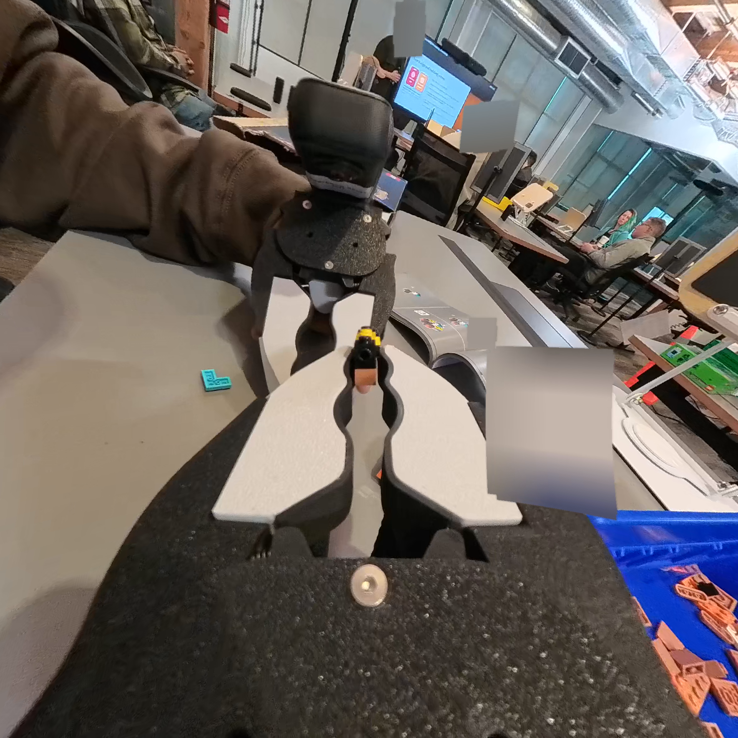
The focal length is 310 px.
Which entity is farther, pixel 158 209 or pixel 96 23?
pixel 96 23

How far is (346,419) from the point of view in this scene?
10.5 centimetres

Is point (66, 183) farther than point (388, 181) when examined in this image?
No

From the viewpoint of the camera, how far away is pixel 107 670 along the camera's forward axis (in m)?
0.041

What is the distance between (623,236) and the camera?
3.488m

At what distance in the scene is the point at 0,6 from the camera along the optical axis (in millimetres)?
197

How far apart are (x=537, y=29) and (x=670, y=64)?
1.892 m

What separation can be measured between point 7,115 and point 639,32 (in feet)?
20.594

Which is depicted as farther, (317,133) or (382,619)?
(317,133)

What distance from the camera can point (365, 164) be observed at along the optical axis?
0.460 feet

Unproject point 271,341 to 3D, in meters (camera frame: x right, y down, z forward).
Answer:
(-0.062, -0.018, 0.198)

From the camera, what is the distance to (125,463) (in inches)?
6.24

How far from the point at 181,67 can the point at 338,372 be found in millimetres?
2170

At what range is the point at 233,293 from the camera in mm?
288

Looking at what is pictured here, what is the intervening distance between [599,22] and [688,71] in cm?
137.2

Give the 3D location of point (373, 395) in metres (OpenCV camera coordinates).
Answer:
(0.003, 0.023, 0.267)

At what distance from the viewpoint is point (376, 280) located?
0.211 meters

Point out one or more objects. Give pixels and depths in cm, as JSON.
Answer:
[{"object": "yellow-black lego assembly", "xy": [364, 359], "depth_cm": 11.4}]
